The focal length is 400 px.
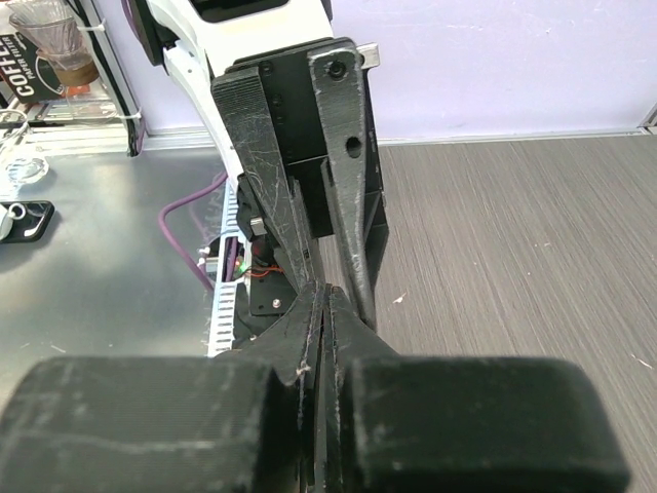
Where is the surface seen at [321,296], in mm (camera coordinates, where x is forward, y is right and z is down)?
(133, -3, 17)

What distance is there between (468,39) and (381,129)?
0.20m

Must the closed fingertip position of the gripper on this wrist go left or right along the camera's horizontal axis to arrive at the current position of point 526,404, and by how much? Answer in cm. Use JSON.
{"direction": "right", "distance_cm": 1.9}

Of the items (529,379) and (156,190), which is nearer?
(529,379)

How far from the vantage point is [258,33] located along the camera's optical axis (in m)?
0.17

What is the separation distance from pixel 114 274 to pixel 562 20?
78.9cm

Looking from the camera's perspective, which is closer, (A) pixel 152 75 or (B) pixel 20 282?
(B) pixel 20 282

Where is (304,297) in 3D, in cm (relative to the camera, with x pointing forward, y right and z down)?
(12.8, -0.8, 1.6)

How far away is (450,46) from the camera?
66.5 centimetres

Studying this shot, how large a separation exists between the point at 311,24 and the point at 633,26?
0.75 meters

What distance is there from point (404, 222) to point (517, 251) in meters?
0.17

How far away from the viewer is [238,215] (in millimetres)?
465

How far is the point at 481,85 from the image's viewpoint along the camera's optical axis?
72.4 cm

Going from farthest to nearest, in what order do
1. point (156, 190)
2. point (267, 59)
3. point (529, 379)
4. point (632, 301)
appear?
point (156, 190) → point (632, 301) → point (267, 59) → point (529, 379)

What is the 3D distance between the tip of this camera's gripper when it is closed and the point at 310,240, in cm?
4.2

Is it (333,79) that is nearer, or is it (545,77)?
(333,79)

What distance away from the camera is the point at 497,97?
743 millimetres

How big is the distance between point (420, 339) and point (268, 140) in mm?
379

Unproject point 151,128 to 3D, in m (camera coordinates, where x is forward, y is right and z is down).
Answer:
(0.737, -0.329, -0.216)

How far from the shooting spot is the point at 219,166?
2.252ft

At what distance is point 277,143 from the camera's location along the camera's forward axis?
6.95 inches

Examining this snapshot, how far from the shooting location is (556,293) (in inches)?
20.90

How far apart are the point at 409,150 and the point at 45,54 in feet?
2.18

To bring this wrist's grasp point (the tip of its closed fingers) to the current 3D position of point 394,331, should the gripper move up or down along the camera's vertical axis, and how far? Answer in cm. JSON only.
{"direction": "down", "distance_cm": 8.7}

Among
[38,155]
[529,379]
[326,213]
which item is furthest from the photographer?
[38,155]

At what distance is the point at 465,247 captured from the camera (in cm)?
58.0

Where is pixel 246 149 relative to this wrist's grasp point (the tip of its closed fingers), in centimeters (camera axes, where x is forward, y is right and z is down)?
(2.4, -3.3, -6.0)
